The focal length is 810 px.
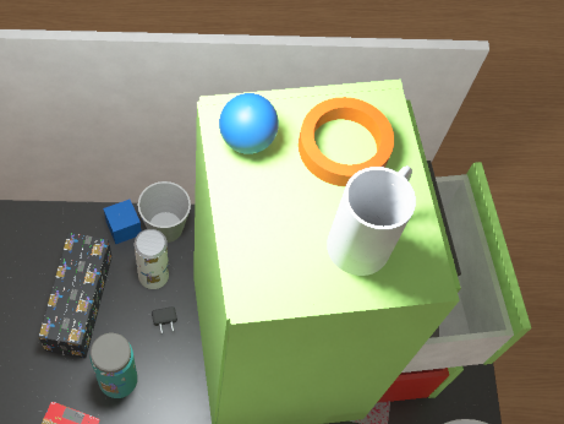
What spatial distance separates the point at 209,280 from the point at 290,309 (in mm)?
206

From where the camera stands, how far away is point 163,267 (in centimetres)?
133.2

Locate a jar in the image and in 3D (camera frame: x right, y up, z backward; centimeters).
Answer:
(114, 365), at (-24.6, -22.6, -117.1)

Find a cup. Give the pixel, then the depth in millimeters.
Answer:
[164,208], 1455 millimeters

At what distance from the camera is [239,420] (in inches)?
47.94

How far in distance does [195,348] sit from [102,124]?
56.6cm

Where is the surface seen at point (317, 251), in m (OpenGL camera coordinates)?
(0.038, -0.043, -0.885)

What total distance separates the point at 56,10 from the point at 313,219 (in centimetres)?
209.6

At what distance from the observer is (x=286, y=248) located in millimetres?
884

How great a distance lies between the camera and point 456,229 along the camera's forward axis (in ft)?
4.063

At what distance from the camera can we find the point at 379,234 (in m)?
0.792

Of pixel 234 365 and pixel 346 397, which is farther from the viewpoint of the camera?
pixel 346 397

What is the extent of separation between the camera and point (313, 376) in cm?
105.8

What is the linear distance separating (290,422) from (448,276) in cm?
49.3

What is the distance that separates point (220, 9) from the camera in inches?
109.72

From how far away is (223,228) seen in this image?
88.7cm

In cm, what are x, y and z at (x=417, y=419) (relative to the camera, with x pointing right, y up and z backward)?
(22.1, -33.8, -133.6)
